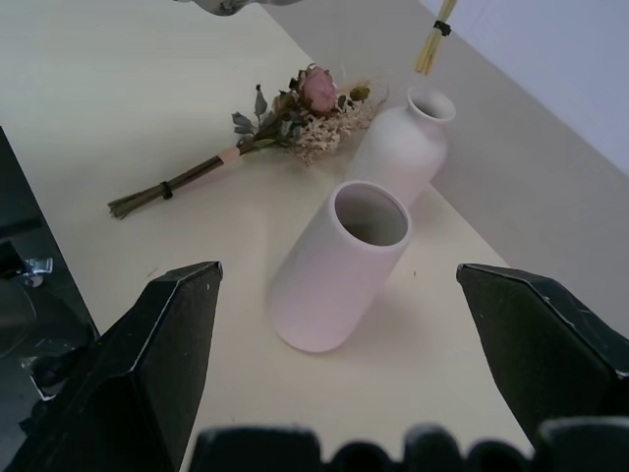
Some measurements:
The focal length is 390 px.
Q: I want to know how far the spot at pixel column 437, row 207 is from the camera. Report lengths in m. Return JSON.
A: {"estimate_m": 0.489}
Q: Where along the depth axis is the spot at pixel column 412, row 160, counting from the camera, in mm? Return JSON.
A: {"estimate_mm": 362}
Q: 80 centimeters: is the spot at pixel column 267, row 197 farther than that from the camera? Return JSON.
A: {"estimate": false}
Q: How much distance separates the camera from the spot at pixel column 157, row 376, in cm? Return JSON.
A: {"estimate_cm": 6.2}
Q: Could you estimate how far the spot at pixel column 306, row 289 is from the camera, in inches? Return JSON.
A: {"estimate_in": 10.8}
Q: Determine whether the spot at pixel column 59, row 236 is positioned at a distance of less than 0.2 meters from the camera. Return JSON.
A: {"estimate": false}
